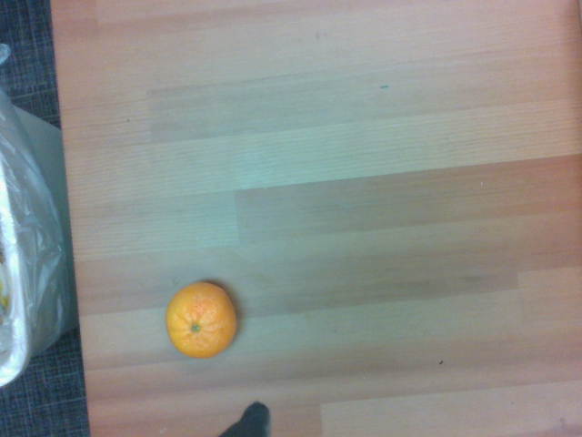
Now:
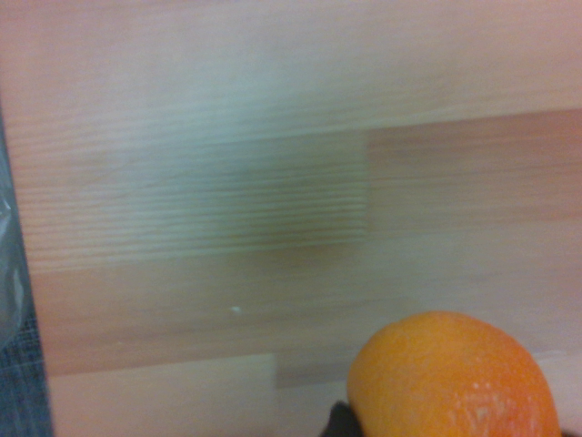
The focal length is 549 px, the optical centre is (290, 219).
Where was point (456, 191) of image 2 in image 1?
[277, 228]
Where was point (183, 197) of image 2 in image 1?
[146, 232]
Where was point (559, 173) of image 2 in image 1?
[325, 219]
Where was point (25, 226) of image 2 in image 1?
[72, 246]
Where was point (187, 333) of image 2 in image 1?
[147, 302]
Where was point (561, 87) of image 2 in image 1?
[320, 180]
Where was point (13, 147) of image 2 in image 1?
[69, 209]
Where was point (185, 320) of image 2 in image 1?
[146, 294]
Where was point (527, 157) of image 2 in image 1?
[309, 212]
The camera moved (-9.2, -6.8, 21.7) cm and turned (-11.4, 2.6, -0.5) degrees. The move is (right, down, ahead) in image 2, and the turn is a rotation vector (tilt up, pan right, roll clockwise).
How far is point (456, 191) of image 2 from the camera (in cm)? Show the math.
Same point in image 1: (277, 228)
Lens distortion: small
Without the rotation = (277, 228) rotated by (11.4, -2.6, 0.5) degrees = (252, 117)
Disparity in x = 252 - 456 = -204 px
Pixels from centre = 252 - 290 = -38 px
Depth = (focal length × move right - pixels from centre × move ahead) / disparity = (549 × (-9.2) - (-38) × 21.7) / (-204) = (-5050.8 - (-824.6)) / (-204) = -4226.2 / (-204) = 20.7 cm
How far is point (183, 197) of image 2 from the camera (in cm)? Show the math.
Same point in image 1: (146, 232)
Lens distortion: small
Without the rotation = (146, 232) rotated by (11.4, -2.6, 0.5) degrees = (117, 120)
Disparity in y = 120 - 197 = -77 px
Pixels from centre = 120 - 219 = -99 px
Depth = (focal length × move down - pixels from centre × move ahead) / disparity = (549 × (-6.8) - (-99) × 21.7) / (-77) = (-3733.2 - (-2148.3)) / (-77) = -1584.9 / (-77) = 20.6 cm
